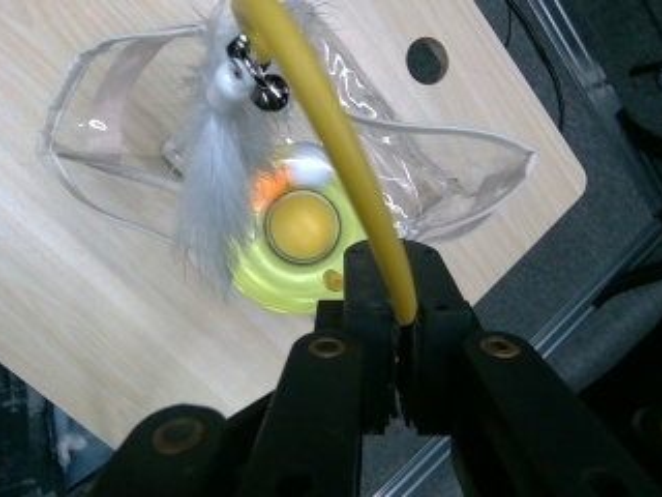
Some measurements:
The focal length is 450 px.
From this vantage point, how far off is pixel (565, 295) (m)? The depth is 1.334 m.
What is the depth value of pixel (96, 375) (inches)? Roughly 17.7 in from the viewpoint.
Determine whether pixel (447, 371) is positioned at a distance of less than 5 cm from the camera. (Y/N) N.
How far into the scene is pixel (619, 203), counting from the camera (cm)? Roughly 132.5 cm from the viewpoint.
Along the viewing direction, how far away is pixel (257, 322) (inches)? The camera is 18.8 in from pixel (257, 322).
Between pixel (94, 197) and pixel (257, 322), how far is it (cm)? Estimated: 19.7 cm.
